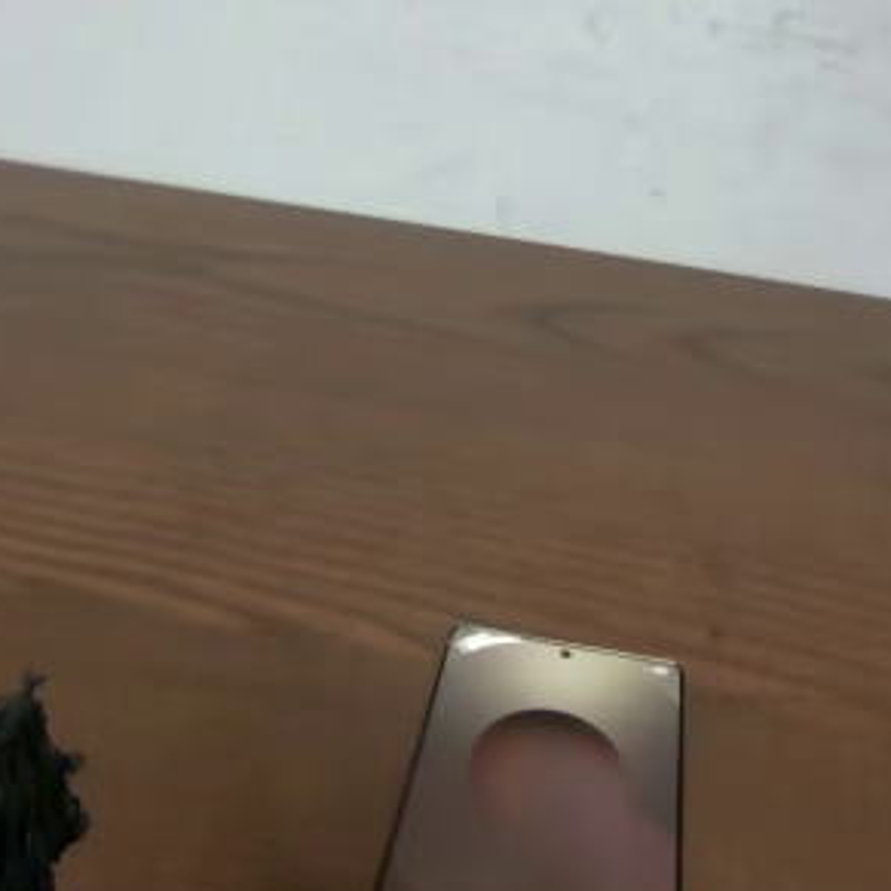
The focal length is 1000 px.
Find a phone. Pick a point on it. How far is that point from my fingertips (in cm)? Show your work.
Where the fingertips would meet: at (517, 757), depth: about 9.5 cm
Phone: at (531, 868), depth: about 26.4 cm
Forward = object depth - fingertip depth = 26.4 - 9.5 = 16.9 cm
Right of the fingertips: about 0.2 cm
Down from the fingertips: about 9.0 cm
Distance = sqrt(forward^2 + right^2 + down^2) = sqrt(16.9^2 + 0.2^2 + 9.0^2) = 19.1 cm
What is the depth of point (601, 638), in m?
0.339
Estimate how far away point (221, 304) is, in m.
0.501
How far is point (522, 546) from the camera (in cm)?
37.4
